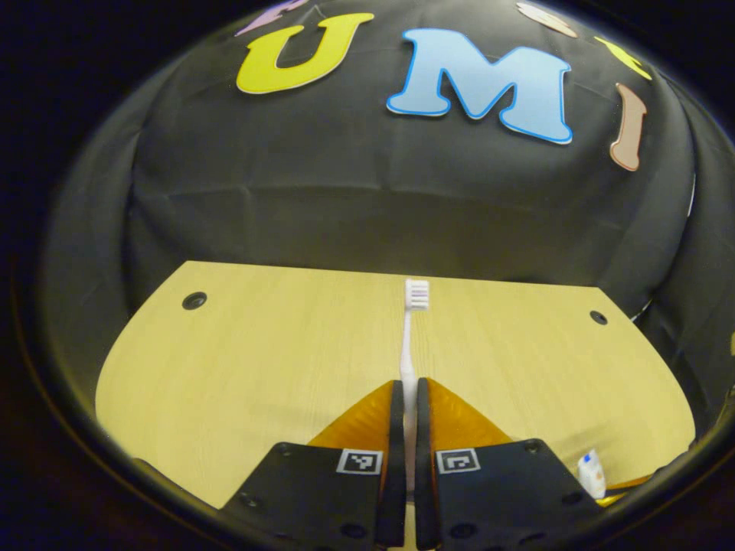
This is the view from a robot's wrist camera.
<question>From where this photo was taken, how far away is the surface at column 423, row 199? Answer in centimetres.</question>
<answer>43.3cm from the camera.</answer>
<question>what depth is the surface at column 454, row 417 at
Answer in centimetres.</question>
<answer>I'd say 8.8cm.</answer>
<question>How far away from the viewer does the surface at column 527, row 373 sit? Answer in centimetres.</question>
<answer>Around 27.5cm.</answer>
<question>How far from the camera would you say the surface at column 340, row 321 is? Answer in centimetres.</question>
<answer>About 37.9cm.</answer>
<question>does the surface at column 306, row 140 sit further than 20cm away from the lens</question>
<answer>Yes.</answer>
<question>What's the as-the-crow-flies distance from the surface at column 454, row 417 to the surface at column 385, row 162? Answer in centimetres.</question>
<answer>roughly 44.8cm</answer>
